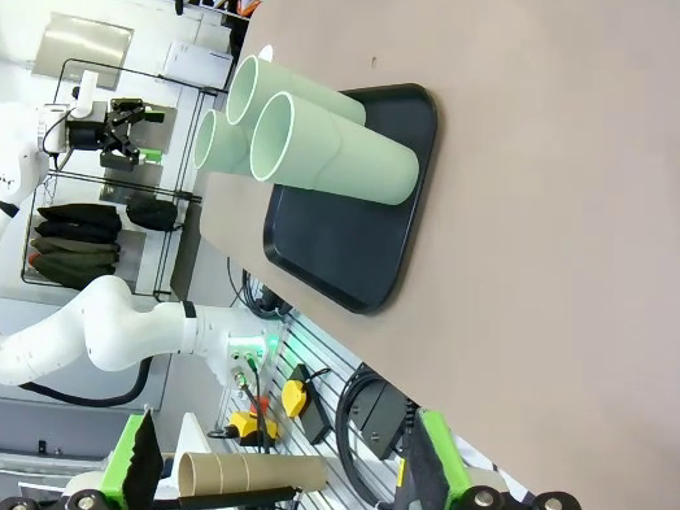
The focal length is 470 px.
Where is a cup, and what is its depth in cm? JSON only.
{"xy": [306, 147], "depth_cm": 39.6}
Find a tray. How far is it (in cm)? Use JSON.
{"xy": [339, 244], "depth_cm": 58.3}
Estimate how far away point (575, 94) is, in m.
0.298
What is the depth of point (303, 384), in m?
0.854
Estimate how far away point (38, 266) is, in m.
3.826
